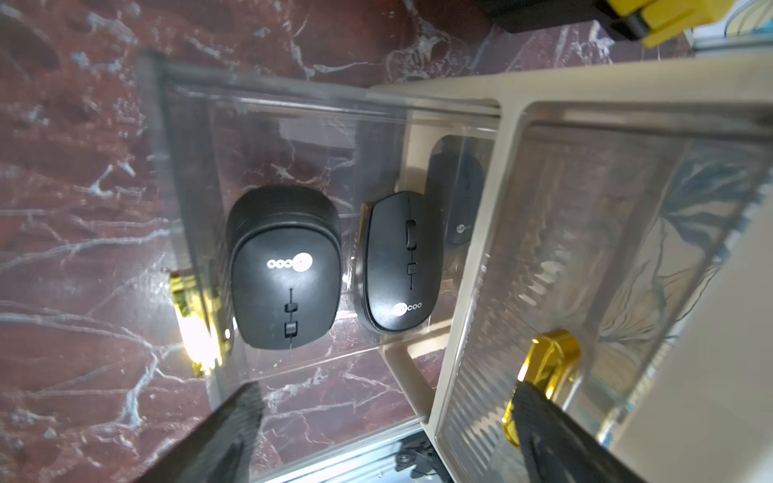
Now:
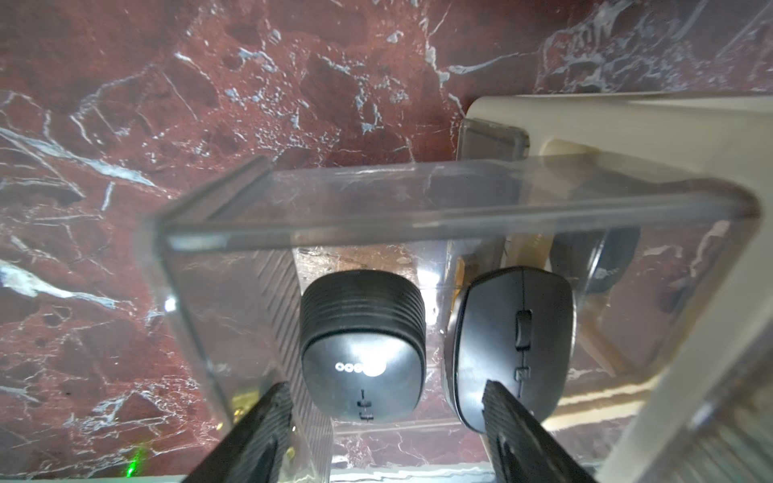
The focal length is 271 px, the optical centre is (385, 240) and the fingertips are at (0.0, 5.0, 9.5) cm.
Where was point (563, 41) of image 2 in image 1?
[399, 59]
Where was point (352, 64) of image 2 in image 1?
[222, 49]
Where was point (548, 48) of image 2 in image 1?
[389, 62]
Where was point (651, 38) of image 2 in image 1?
[456, 66]
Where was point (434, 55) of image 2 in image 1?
[299, 53]
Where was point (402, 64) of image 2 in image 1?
[271, 57]
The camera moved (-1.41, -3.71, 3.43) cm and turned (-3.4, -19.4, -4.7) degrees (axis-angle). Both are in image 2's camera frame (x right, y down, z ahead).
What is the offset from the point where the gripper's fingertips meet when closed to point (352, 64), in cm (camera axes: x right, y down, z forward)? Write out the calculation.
Same point in image 1: (222, 49)
Lens distortion: small, but non-square pixels can throw off triangulation
Depth by eye ~ 16.3 cm
Right of the camera ~ -2.0 cm
Down from the camera ~ -10.0 cm
Offset = (right, down, depth) - fingertips = (-2.0, -10.0, 16.3) - (0.0, 5.0, 9.5) = (-2.0, -15.0, 6.8) cm
Between the fingers? no
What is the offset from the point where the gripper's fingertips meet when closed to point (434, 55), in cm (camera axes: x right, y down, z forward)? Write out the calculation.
Same point in image 1: (299, 53)
Lens distortion: small
With the camera's turn undone = (299, 53) rotated by (3.4, 19.4, 4.7) degrees = (408, 33)
Disparity in x = 408 - 434 = -26 px
Pixels from centre = 408 - 385 = 23 px
Depth = (focal length * move right - pixels from centre * move ahead) / disparity = (271 * (-1.41) - 23 * 3.43) / (-26) = (-382.11 - 78.89) / (-26) = -461 / (-26) = 17.7 cm
Right of the camera ~ 3.2 cm
Down from the camera ~ -11.4 cm
Offset = (right, down, depth) - fingertips = (3.2, -11.4, 17.7) - (0.0, 5.0, 9.5) = (3.2, -16.4, 8.2) cm
Between the fingers? no
